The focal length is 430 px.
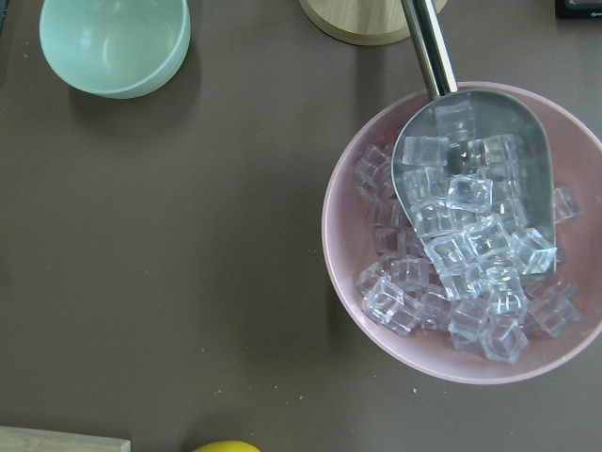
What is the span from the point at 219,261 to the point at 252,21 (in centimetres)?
23.3

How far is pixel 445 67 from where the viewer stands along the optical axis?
0.275 metres

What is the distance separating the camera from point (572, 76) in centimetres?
38.3

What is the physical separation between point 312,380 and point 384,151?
0.679 ft

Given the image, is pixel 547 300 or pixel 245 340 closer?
pixel 547 300

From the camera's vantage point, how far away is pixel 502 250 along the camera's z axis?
290 millimetres

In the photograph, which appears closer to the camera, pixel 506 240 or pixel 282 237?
pixel 506 240

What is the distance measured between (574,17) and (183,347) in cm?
46.1

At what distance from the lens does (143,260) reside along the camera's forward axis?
410mm

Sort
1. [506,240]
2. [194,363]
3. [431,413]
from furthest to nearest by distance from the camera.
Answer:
[194,363], [431,413], [506,240]

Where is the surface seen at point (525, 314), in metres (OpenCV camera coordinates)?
(0.155, 0.063, 0.301)

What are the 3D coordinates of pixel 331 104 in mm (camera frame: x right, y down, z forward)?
(27, -111, 404)

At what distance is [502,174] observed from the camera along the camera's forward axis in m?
0.295

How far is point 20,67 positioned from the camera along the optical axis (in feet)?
1.459

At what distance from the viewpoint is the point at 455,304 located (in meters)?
0.305

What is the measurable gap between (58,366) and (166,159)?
0.723ft

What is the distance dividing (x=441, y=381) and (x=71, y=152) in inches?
16.01

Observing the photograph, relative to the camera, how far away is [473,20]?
1.305 feet

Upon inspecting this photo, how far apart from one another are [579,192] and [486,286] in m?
0.102

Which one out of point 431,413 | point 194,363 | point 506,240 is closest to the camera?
point 506,240

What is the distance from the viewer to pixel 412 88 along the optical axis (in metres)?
0.397

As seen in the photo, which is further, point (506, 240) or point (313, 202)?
point (313, 202)

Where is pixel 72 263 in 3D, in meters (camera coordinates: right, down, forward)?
(-0.220, 0.037, 0.417)
